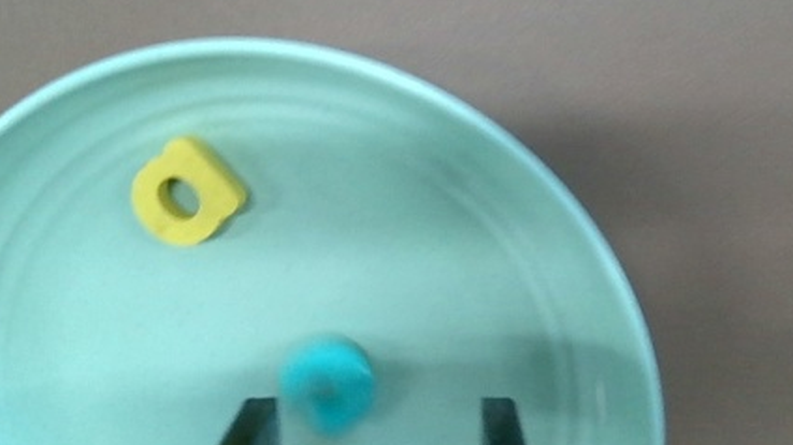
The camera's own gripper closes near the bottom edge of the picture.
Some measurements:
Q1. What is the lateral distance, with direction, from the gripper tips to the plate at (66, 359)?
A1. left: 88 mm

